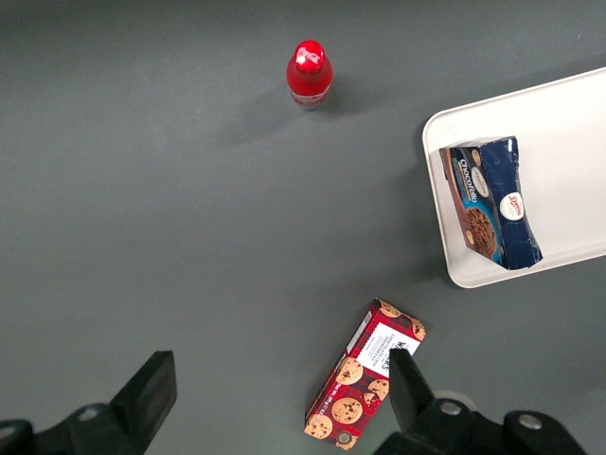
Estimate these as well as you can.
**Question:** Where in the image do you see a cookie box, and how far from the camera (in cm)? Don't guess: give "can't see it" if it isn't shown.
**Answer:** [496, 199], 40.2 cm

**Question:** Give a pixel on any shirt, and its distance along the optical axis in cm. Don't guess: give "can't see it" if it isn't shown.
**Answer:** can't see it

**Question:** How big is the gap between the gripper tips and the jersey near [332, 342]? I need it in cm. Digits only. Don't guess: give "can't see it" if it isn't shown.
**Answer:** can't see it

